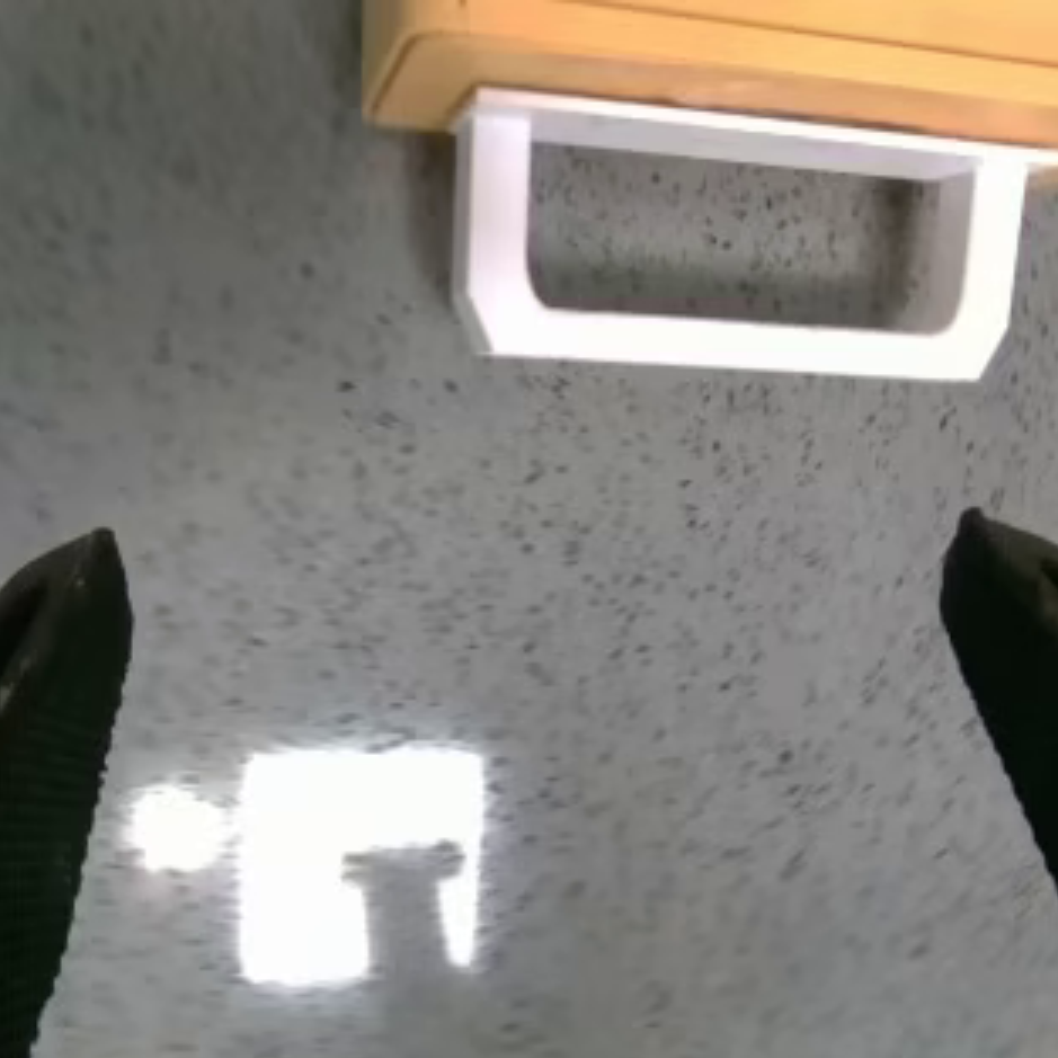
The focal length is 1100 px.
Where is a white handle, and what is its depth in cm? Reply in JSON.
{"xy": [938, 343], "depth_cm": 28.1}
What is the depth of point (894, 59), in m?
0.230
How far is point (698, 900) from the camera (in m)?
0.340
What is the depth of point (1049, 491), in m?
0.343
